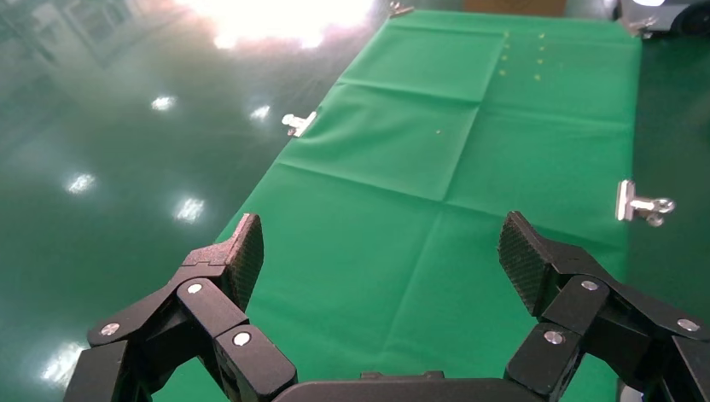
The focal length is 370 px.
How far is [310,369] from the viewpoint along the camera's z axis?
1.509 ft

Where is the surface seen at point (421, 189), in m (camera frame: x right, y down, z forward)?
(0.111, -0.018, 0.615)

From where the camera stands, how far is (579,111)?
2.263 feet

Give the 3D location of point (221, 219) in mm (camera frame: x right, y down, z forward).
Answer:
(-219, 31, 610)

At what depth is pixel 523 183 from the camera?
1.980ft

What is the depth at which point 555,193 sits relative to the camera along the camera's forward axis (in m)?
0.587

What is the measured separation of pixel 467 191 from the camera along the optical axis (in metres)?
0.605

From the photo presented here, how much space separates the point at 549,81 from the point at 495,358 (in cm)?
57.4

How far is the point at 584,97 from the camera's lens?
2.335 feet

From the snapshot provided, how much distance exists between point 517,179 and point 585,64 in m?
0.366

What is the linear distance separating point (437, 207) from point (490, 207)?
0.269ft

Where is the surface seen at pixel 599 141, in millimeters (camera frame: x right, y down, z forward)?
(426, -104, 641)

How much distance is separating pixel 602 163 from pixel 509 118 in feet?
0.574

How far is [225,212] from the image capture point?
618 millimetres

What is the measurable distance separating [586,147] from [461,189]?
239 millimetres

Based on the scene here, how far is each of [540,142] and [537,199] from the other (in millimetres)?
130

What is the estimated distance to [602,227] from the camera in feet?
1.775

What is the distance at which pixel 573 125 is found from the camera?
670 mm
